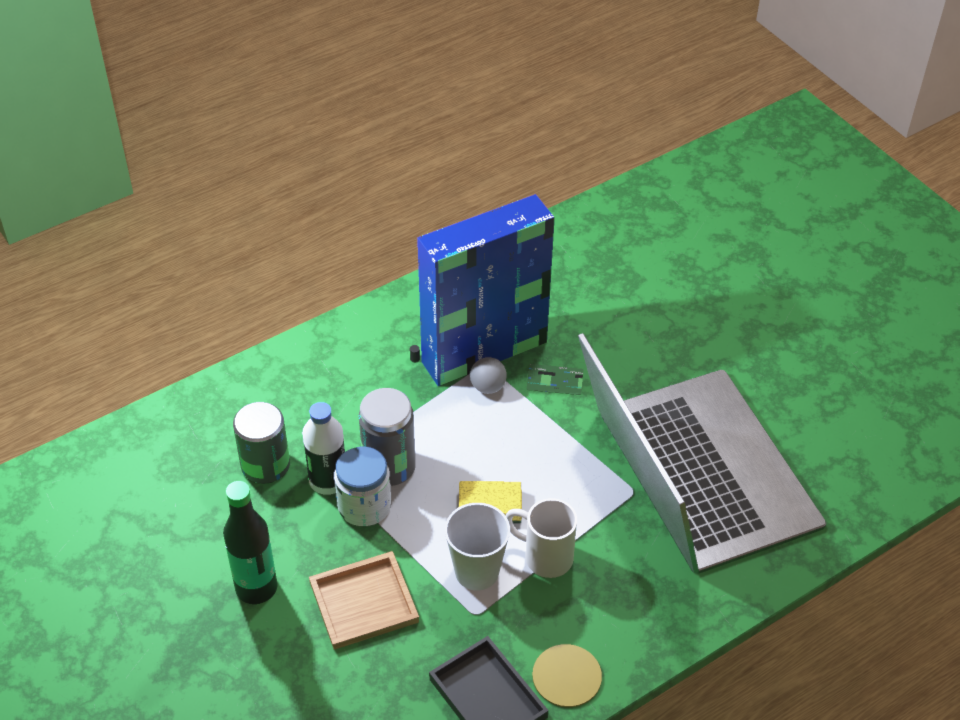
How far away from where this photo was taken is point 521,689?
2.047m

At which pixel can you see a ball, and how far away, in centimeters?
[488,375], 234.1 centimeters

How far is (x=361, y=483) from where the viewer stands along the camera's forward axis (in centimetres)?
214.6

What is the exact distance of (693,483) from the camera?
2260 mm

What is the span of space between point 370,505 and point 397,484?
0.093 meters

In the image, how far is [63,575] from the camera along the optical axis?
2.163 m

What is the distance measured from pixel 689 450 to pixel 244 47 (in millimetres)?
2310

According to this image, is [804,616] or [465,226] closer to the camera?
[465,226]

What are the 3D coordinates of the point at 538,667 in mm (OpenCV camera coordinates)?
(79, 418, 2068)

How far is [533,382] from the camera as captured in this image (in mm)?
2400

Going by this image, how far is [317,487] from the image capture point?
2.246 meters

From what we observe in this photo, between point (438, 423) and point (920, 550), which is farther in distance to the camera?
point (920, 550)

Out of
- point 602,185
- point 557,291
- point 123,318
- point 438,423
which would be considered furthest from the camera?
point 123,318

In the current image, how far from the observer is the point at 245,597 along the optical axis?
212.4 cm

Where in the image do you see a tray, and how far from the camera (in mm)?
[486, 686], 2050 mm

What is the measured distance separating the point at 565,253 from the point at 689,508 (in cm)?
56.0

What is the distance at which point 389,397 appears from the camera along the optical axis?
219.0 centimetres

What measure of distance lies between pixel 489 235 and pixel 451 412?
0.303 metres

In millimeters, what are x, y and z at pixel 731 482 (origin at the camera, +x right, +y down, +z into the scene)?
(374, 182, 2261)
